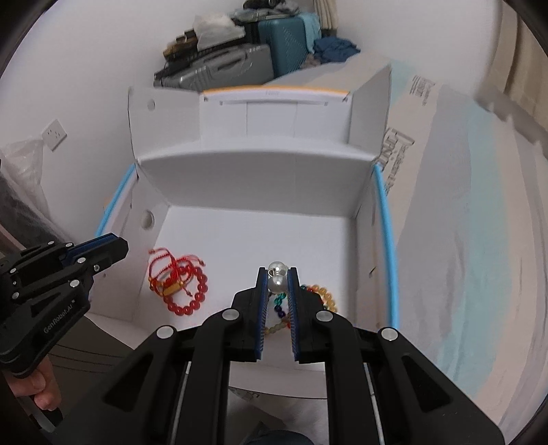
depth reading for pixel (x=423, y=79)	62.6 centimeters
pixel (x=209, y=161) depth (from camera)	25.4 centimeters
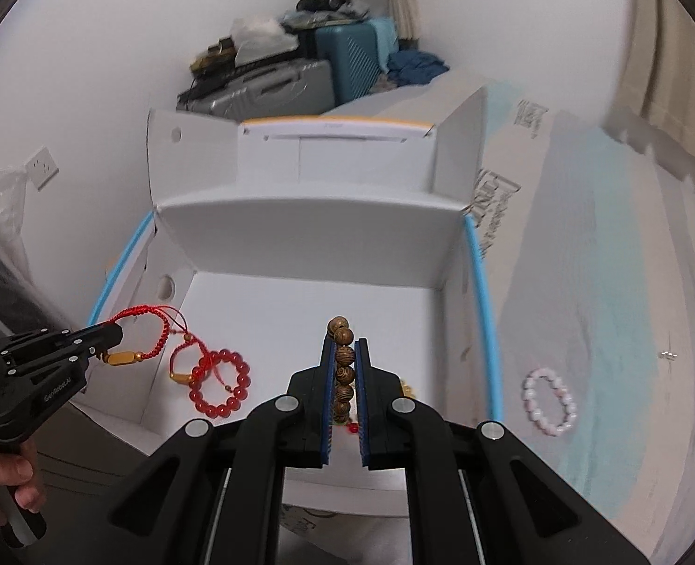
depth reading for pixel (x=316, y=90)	74.0 centimeters
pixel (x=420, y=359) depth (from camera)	28.1 centimeters
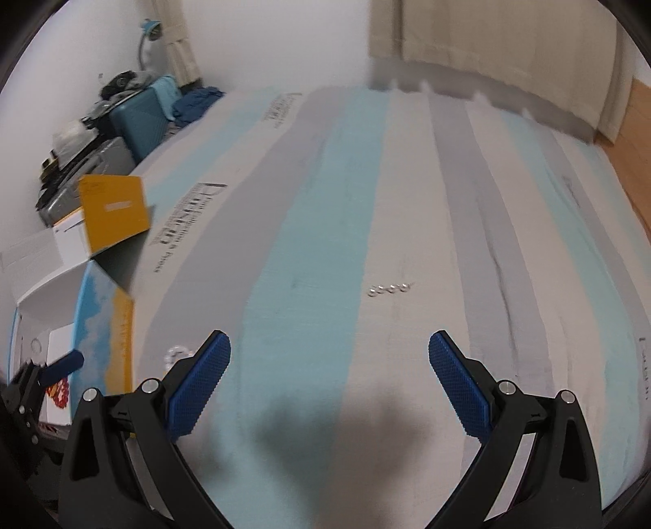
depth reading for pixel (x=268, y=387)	25.4 centimeters
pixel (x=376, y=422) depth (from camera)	22.5 centimeters
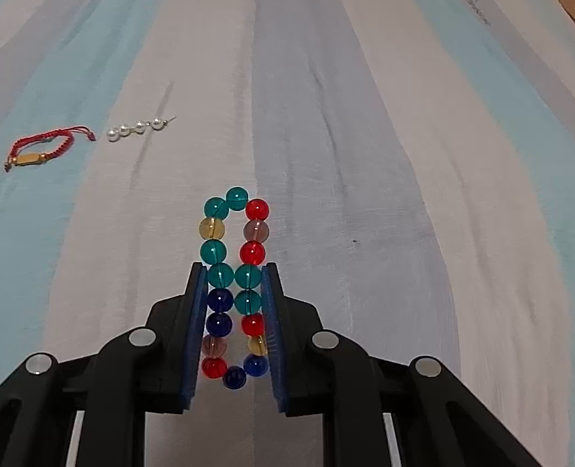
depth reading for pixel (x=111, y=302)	20.7 centimeters
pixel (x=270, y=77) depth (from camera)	33.4 centimeters
